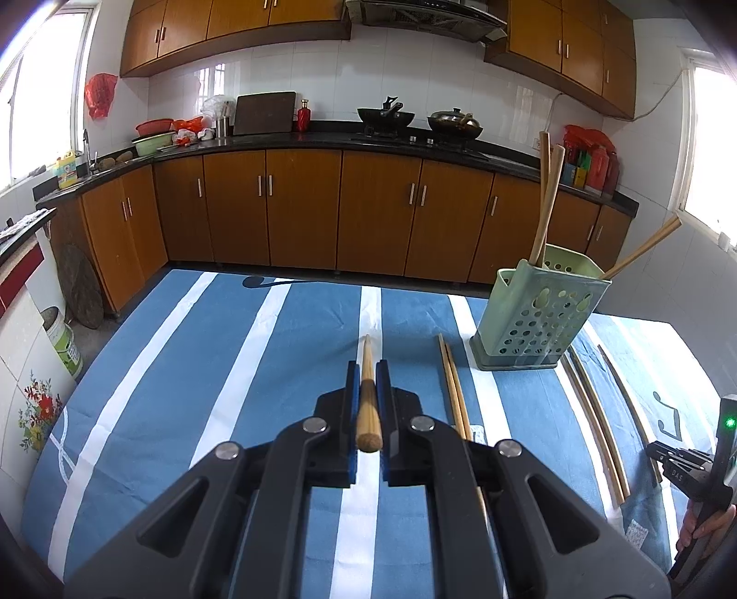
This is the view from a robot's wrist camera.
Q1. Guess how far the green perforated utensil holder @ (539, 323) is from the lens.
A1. Its depth is about 259 millimeters.

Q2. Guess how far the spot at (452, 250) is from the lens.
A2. Its depth is about 1448 millimeters.

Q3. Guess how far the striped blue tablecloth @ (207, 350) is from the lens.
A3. Its depth is about 279 millimeters.

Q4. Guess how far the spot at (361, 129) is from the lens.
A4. Its depth is about 1529 millimeters.

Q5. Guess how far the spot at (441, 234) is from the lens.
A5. Its depth is about 1396 millimeters.

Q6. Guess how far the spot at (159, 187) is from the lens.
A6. Its depth is about 1216 millimeters.

